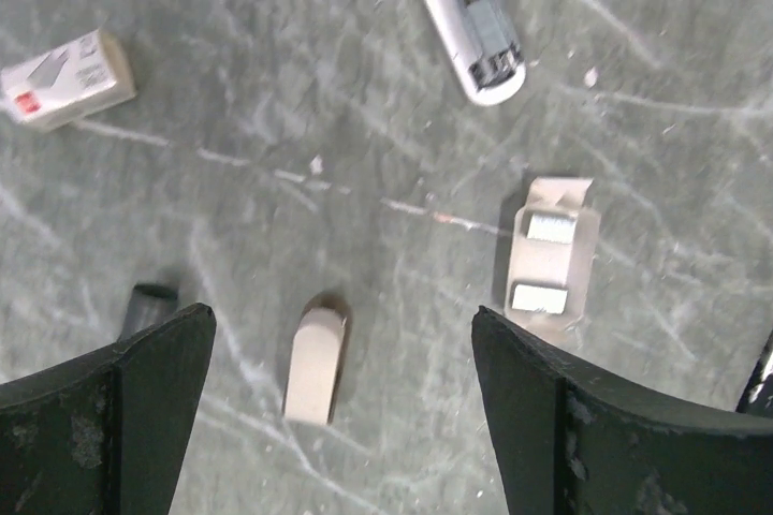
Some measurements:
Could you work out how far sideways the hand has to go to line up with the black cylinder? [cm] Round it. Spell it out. left: ten centimetres
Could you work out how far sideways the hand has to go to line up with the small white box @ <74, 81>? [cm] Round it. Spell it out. left: thirteen centimetres
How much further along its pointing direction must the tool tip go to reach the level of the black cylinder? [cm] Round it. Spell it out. five centimetres
